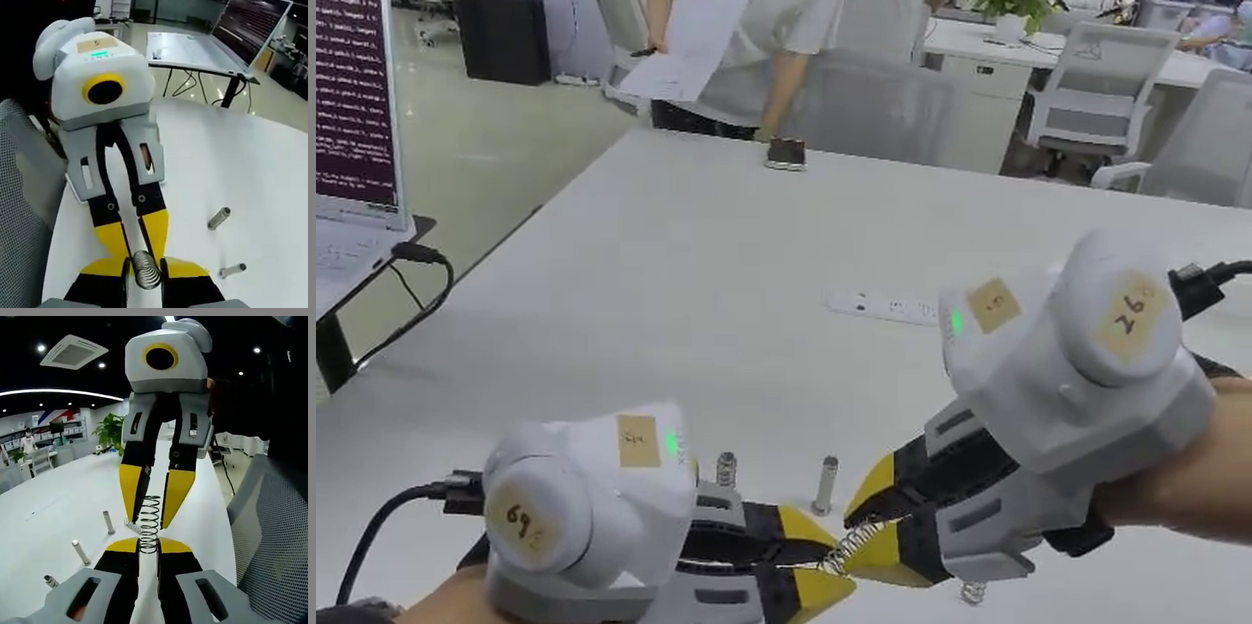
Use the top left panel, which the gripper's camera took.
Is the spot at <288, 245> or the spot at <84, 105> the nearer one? the spot at <84, 105>
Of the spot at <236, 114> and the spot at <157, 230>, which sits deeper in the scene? the spot at <236, 114>
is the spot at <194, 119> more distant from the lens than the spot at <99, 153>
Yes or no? yes
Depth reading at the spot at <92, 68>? 9.7 cm
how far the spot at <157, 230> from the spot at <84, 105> 10.6 cm
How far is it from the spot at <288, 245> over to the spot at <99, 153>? 37.1 cm
